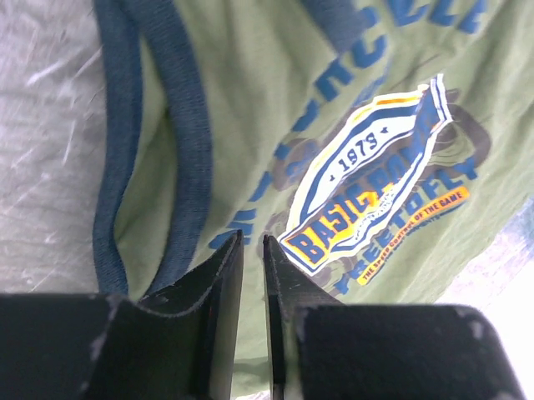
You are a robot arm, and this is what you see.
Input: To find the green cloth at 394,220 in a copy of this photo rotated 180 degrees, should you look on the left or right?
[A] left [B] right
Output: A
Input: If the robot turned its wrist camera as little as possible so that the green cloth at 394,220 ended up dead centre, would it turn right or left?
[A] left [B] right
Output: B
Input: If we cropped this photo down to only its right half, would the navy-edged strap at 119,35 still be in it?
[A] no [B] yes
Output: A
